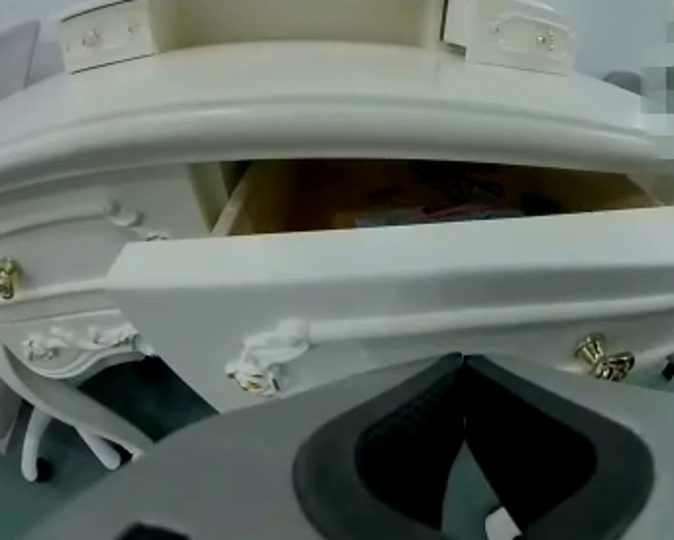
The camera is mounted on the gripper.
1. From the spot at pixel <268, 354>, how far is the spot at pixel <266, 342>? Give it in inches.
~0.2 inches.
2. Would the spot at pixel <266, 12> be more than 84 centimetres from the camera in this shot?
No.
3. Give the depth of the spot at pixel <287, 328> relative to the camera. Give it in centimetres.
~12.8 centimetres.
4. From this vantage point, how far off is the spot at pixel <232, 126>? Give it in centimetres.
~13.1 centimetres.
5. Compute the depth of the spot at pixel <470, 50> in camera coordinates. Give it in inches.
~9.1 inches.
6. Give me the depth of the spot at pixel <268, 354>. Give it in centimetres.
~13.4 centimetres.
